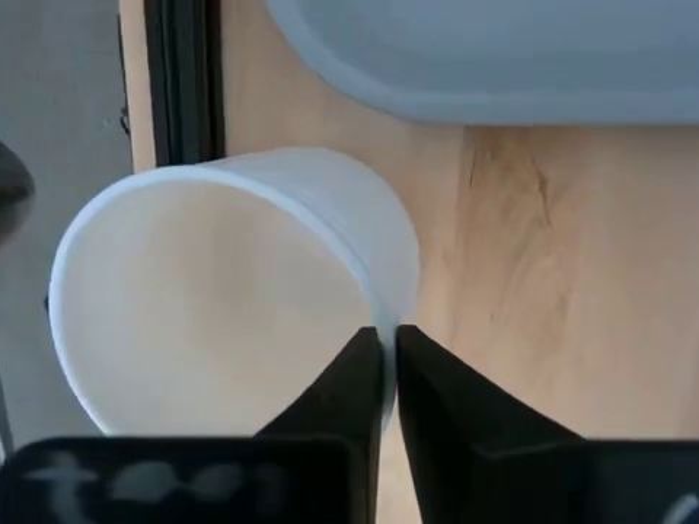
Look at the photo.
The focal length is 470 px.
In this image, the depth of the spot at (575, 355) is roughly 0.172 m.
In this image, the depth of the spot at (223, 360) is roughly 0.145 m.
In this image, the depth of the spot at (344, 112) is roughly 0.171 m.
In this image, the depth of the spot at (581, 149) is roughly 0.153 m.
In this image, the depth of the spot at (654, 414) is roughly 0.170 m.
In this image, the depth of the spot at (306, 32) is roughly 0.141 m.
